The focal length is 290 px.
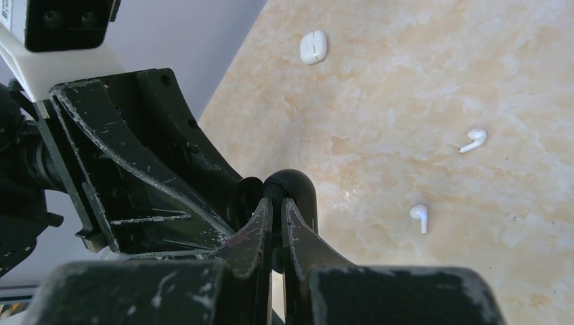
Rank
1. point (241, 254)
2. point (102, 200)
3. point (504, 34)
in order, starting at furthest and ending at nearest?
point (504, 34)
point (102, 200)
point (241, 254)

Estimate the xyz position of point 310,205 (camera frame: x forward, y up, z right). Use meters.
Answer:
(0.159, -0.022, 0.013)

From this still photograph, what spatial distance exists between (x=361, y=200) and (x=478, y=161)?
0.138 m

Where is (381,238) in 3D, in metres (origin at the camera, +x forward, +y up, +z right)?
(0.351, -0.089, 0.113)

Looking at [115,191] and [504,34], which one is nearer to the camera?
[115,191]

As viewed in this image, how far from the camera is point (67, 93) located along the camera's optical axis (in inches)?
5.40

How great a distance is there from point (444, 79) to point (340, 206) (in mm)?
205

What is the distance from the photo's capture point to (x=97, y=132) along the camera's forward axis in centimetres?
14.4

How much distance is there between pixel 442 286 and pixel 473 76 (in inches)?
15.18

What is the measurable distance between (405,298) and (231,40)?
69.0 centimetres

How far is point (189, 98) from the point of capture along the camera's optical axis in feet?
2.117

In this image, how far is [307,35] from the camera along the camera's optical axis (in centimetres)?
47.6

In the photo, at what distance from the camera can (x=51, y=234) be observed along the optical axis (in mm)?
592

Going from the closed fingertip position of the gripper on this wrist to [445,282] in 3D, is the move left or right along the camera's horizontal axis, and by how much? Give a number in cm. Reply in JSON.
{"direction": "right", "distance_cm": 2.2}

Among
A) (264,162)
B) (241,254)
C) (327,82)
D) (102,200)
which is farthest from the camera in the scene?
(264,162)

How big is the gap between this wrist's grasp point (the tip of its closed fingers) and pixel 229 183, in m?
0.041

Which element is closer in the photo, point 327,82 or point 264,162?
point 327,82

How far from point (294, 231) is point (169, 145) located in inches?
4.82

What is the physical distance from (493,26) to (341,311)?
0.430 m

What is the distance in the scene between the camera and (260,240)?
0.091 m

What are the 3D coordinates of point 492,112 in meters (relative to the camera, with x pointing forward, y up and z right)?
(0.320, 0.058, 0.227)

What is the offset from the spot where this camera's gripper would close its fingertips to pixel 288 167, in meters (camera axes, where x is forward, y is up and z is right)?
(0.307, 0.016, 0.006)

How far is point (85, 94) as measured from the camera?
0.473ft

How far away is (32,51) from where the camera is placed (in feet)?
0.474

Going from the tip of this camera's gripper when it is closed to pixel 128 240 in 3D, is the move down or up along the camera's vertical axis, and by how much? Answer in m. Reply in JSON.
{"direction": "down", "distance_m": 0.024}

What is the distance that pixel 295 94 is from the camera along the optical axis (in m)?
0.487

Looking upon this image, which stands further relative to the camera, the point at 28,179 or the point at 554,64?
the point at 554,64
